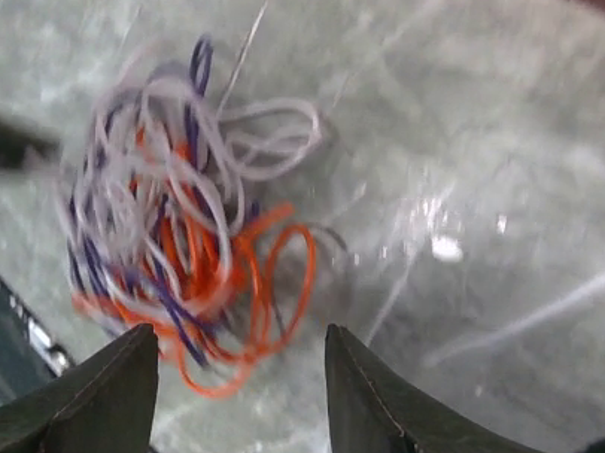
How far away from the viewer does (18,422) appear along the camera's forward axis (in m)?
0.080

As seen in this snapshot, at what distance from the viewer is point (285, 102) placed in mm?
177

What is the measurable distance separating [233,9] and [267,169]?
0.050 meters

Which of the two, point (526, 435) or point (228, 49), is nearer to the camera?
point (526, 435)

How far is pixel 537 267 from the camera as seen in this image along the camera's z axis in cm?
14.5

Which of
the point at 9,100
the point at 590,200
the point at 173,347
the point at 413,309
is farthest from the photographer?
the point at 9,100

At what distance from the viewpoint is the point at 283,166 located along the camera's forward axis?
0.589 ft

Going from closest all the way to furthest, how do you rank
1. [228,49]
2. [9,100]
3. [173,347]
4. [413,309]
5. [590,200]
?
[590,200] < [413,309] < [228,49] < [173,347] < [9,100]

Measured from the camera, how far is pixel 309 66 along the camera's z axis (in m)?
0.172

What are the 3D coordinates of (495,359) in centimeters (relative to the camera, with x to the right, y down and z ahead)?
(4.9, 3.4, 15.2)

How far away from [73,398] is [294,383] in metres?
0.103

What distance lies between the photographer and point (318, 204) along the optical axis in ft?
0.573

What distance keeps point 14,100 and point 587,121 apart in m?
0.221

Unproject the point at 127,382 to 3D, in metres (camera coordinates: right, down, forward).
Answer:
(-0.034, 0.030, 0.110)

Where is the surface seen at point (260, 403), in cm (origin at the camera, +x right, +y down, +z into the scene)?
(-1.4, 6.0, 19.3)

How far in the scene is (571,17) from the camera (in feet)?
0.448

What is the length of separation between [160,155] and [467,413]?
0.389 feet

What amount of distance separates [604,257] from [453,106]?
50 mm

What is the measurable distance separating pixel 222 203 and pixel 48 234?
0.343 feet

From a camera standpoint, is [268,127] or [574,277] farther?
[268,127]

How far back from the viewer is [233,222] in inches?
7.23

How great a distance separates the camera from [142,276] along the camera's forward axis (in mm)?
194

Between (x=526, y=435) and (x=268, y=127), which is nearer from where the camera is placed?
(x=526, y=435)
